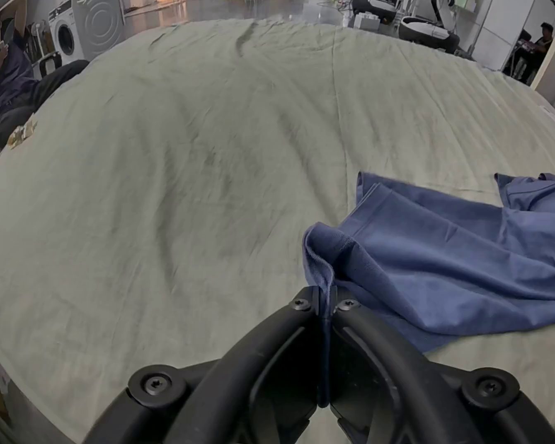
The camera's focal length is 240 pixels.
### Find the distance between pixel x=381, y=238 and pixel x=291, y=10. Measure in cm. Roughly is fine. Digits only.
418

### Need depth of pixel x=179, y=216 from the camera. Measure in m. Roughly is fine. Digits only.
0.24

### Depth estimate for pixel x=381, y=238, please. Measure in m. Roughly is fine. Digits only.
0.20

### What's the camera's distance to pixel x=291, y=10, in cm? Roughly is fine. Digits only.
273

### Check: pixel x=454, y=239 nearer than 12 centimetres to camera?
No.

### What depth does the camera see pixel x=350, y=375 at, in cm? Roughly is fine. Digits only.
8

